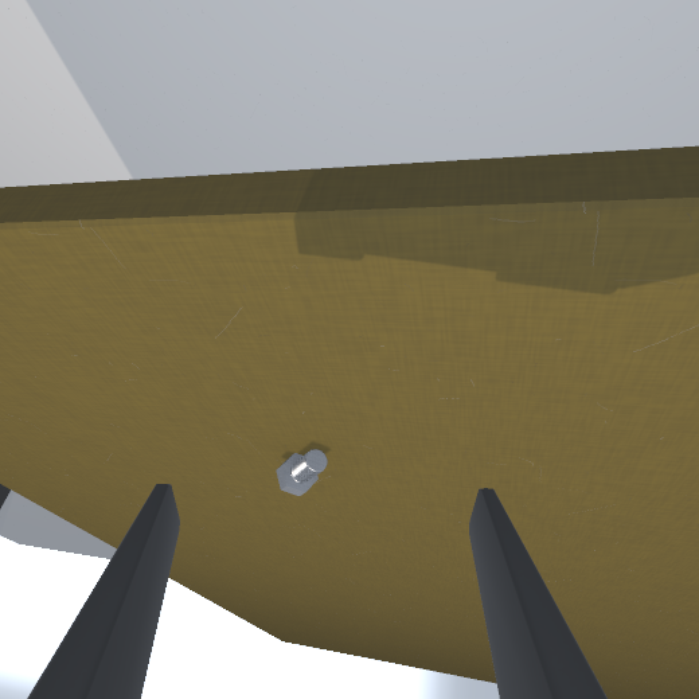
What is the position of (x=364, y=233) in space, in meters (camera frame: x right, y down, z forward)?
(0.006, -0.043, 0.199)

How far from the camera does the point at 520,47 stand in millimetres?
783

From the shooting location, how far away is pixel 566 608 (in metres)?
0.601

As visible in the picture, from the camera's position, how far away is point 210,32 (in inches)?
33.23

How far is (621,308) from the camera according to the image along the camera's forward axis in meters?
0.207

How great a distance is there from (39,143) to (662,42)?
1.119 m

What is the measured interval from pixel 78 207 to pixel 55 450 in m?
0.326

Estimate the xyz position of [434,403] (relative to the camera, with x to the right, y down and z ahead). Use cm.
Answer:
(4.6, 3.0, 29.0)

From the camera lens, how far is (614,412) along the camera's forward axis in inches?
10.43

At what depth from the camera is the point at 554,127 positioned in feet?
2.857

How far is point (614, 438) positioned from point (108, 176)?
3.751 ft

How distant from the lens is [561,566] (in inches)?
18.95

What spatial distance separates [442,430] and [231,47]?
0.799 meters

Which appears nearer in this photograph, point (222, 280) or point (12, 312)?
point (222, 280)

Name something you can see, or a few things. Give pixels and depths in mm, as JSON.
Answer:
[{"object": "bolt", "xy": [301, 472], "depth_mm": 358}]

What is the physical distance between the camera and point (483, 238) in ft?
0.626
